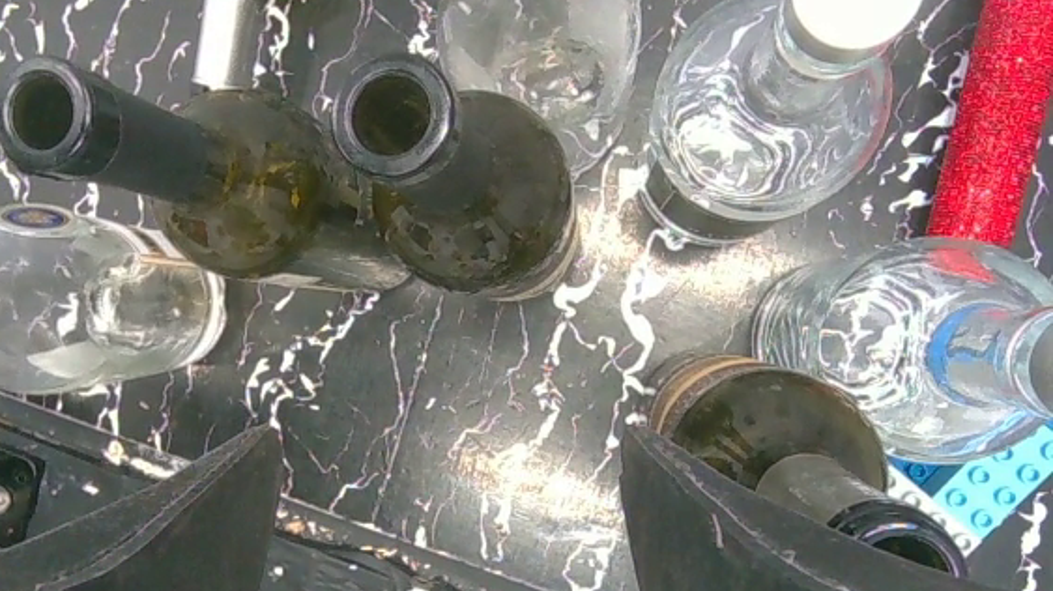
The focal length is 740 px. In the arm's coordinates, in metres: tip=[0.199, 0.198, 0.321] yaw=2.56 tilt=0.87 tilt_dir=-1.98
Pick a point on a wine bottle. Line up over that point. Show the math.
Wine bottle: pixel (53, 300)
Going straight down, the gripper lands at: (552, 378)
Gap right in the picture ≈ -0.202 m
Gap up in the picture ≈ 0.040 m
Picture right, in the arm's axes = (cos(yaw), sin(yaw)) = (cos(2.56), sin(2.56)) = (-0.836, 0.549)
Picture up, in the arm's axes = (-sin(yaw), cos(yaw)) = (-0.549, -0.836)
Move = gap right × picture right + gap up × picture up = -0.202 × (-0.836, 0.549) + 0.040 × (-0.549, -0.836) = (0.147, -0.144) m
Goal = tip + move = (0.199, 0.198) + (0.147, -0.144) = (0.346, 0.054) m
Length of the move = √(0.147² + (-0.144)²) = 0.206 m
Lined up before the move (within 0.02 m)? 0.206 ≥ 0.02, so no
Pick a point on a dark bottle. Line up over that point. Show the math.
Dark bottle: pixel (474, 206)
Going straight down, the gripper lands at: (552, 378)
Gap right in the picture ≈ -0.009 m
Gap up in the picture ≈ 0.065 m
Picture right, in the arm's axes = (cos(yaw), sin(yaw)) = (cos(2.56), sin(2.56)) = (-0.836, 0.549)
Picture up, in the arm's axes = (-sin(yaw), cos(yaw)) = (-0.549, -0.836)
Move = gap right × picture right + gap up × picture up = -0.009 × (-0.836, 0.549) + 0.065 × (-0.549, -0.836) = (-0.028, -0.059) m
Goal = tip + move = (0.199, 0.198) + (-0.028, -0.059) = (0.171, 0.139) m
Length of the move = √((-0.028)² + (-0.059)²) = 0.065 m
Lined up before the move (within 0.02 m)? 0.065 ≥ 0.02, so no
